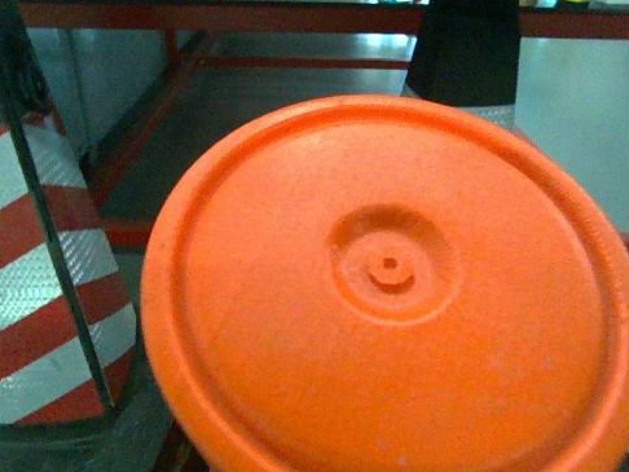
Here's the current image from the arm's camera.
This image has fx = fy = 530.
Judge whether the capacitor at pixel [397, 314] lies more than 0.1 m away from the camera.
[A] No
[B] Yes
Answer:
A
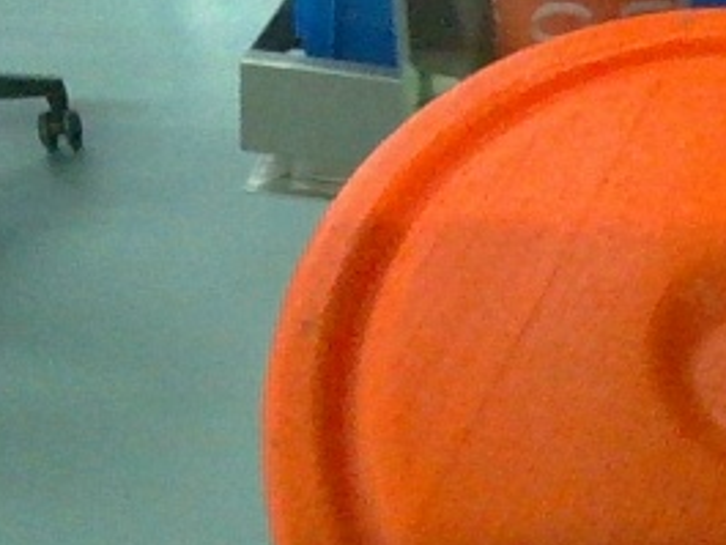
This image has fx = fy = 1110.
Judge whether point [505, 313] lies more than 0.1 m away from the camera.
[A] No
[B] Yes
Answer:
A
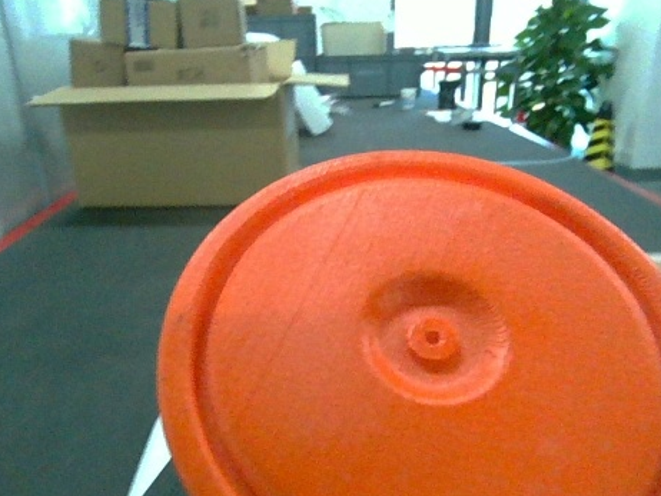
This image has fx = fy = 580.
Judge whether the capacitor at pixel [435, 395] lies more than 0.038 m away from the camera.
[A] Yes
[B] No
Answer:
A
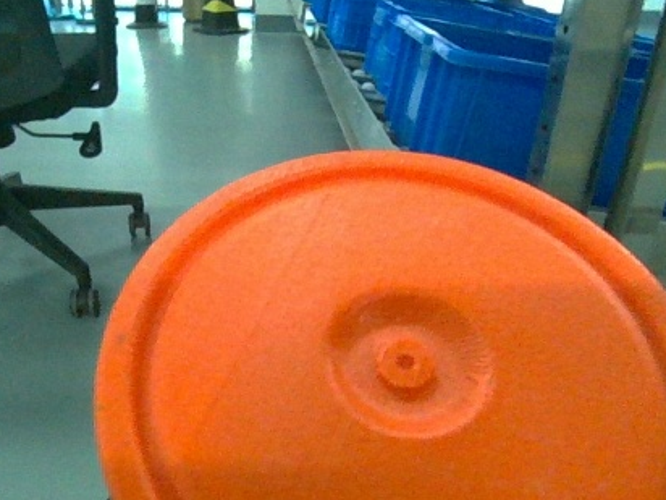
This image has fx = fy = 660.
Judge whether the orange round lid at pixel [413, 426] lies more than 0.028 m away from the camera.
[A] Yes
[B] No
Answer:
A
